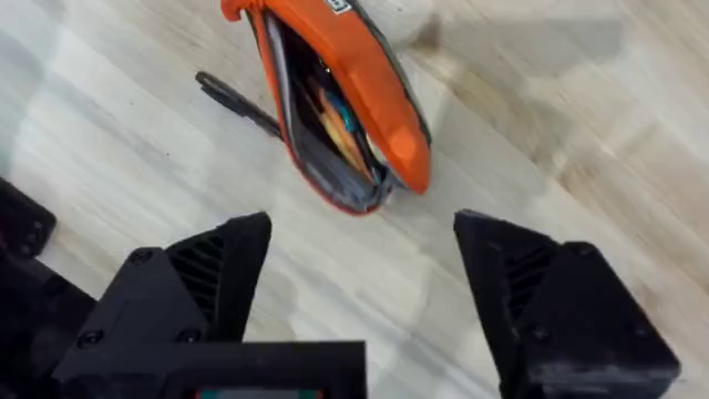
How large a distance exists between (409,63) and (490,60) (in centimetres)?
6.9

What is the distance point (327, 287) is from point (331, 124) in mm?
189

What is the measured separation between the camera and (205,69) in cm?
38.2

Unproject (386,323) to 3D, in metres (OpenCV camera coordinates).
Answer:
(0.030, 0.144, 0.453)

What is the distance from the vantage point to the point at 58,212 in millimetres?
460

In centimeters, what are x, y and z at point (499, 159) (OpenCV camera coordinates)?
(12.9, -3.2, 37.5)

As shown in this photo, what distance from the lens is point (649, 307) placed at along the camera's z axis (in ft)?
1.330

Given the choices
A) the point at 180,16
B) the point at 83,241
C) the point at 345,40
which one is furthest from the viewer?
the point at 83,241

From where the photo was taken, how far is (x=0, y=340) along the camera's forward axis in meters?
1.601

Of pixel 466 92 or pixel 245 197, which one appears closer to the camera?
pixel 466 92

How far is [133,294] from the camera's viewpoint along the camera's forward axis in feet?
0.403

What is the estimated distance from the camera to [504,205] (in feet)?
1.278

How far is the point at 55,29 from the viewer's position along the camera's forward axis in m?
0.387

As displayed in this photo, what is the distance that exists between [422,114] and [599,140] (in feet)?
0.516

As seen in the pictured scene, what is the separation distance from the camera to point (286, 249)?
437 mm

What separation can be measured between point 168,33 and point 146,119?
3.47 inches

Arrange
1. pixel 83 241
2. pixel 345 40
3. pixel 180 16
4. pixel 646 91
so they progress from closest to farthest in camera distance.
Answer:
1. pixel 345 40
2. pixel 646 91
3. pixel 180 16
4. pixel 83 241

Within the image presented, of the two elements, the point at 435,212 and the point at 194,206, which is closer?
the point at 435,212

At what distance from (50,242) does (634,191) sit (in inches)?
24.62

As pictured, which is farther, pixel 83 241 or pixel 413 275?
pixel 83 241

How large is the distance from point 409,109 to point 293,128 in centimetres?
9.0

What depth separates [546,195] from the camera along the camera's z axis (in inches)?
14.99

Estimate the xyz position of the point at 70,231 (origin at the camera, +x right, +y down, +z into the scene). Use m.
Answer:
(-0.333, 0.043, 0.466)
